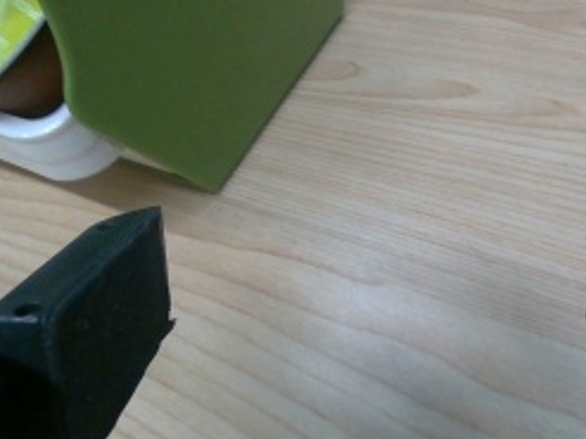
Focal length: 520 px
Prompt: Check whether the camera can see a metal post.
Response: no

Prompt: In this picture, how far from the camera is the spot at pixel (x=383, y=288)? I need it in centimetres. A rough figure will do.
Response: Its depth is about 16 centimetres.

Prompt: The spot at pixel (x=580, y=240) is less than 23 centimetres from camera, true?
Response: yes

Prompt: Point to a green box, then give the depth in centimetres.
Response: (x=183, y=36), 15 centimetres

